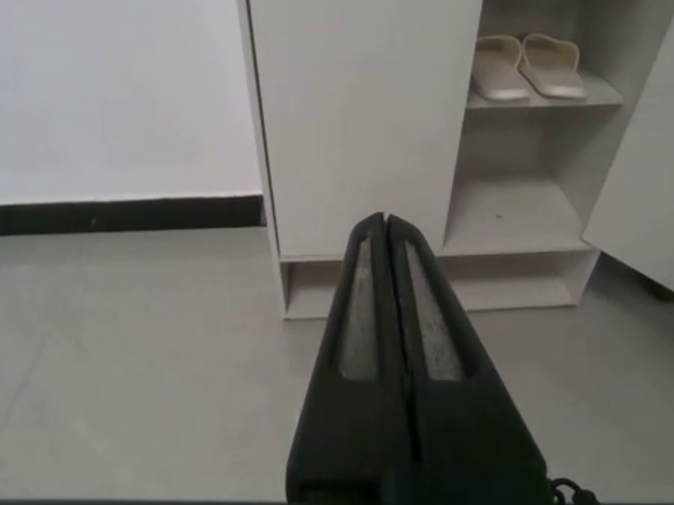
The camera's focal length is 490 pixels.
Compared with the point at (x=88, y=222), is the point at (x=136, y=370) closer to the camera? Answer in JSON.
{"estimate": true}

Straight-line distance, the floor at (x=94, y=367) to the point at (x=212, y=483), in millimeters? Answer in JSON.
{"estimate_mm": 239}

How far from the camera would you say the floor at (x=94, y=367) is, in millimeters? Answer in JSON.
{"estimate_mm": 656}

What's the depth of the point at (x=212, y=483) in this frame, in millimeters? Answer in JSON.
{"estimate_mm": 543}

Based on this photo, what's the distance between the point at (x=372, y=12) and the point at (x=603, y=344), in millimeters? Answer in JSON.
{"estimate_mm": 533}

